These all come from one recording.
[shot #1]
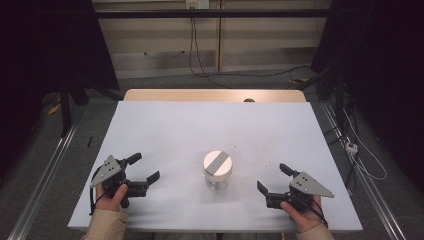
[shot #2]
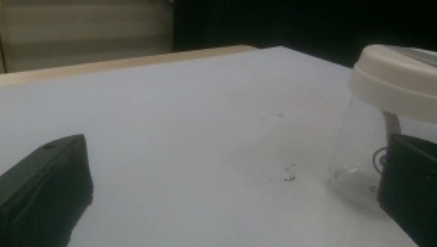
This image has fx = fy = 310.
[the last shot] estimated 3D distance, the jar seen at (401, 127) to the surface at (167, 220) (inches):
6.8
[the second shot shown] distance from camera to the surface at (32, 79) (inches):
16.5
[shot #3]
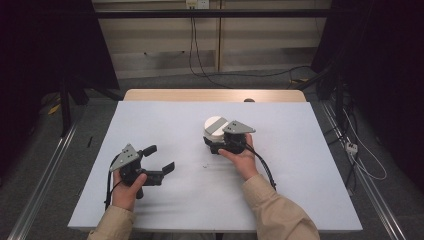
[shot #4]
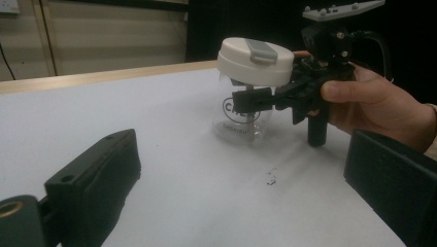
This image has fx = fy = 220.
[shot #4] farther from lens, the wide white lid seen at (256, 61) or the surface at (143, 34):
surface at (143, 34)
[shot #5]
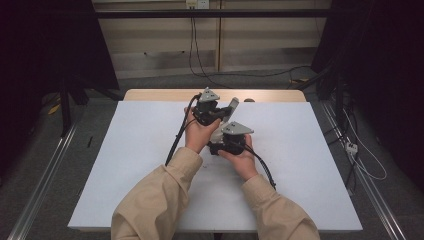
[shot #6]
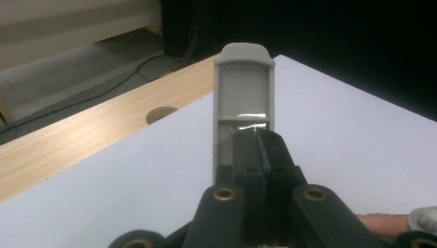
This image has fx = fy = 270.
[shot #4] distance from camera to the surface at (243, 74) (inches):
8.6
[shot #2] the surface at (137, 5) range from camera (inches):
65.8
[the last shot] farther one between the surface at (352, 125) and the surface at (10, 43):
surface at (10, 43)
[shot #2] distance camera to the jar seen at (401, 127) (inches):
8.6
